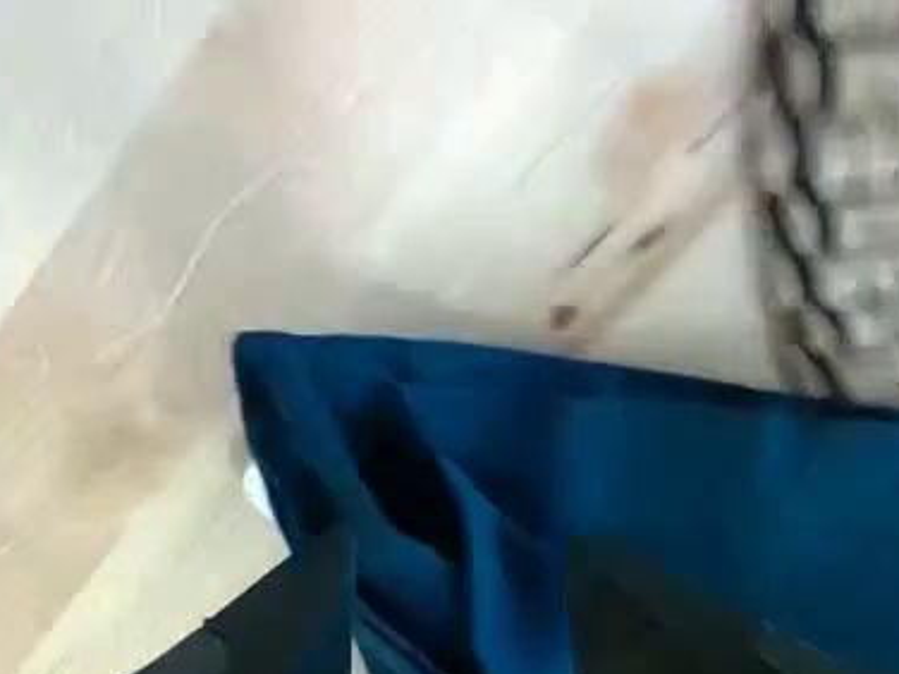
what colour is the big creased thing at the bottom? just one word blue
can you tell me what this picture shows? a creased blue cloth lies on a pale, brown-streaked surface, with part of a blurry woven item at the top right.
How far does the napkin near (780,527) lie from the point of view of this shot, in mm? 151 mm
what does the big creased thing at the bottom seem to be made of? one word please fabric
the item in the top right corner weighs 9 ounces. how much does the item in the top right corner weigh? it weighs 9 ounces.
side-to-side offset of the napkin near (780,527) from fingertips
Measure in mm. right by 65 mm
